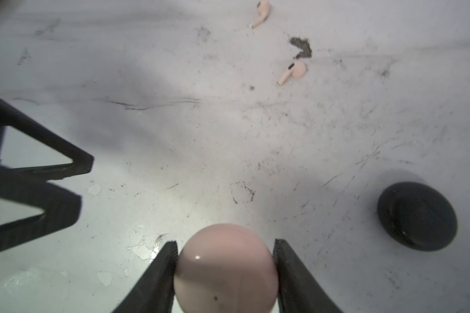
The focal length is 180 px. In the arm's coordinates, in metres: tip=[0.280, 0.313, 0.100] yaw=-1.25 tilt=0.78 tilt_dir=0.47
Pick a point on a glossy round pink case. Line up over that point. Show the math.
Glossy round pink case: at (226, 269)
Spot straight below the gripper: (224, 250)
Gap right in the picture ≈ 0.003 m
Gap up in the picture ≈ -0.003 m
Picture right, in the arm's axes = (cos(yaw), sin(yaw)) = (cos(-1.25), sin(-1.25)) = (0.315, -0.949)
Picture up, in the arm's axes = (-sin(yaw), cos(yaw)) = (0.949, 0.315)
Move = gap right × picture right + gap up × picture up = 0.003 × (0.315, -0.949) + (-0.003) × (0.949, 0.315) = (-0.002, -0.004) m
Target = tip + move = (0.280, 0.313) + (-0.002, -0.004) = (0.278, 0.309) m
Distance to move = √((-0.002)² + (-0.004)²) = 0.004 m
Lined up already (within 0.02 m)? 0.004 < 0.02, so yes
